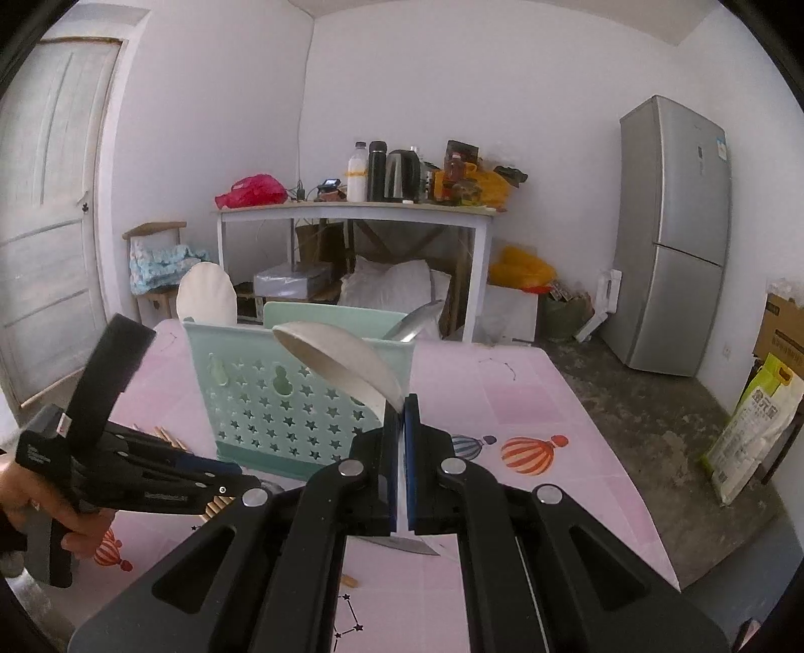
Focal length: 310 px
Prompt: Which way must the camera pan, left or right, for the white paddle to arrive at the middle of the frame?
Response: left

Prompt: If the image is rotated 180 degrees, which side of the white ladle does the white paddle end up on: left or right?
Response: right

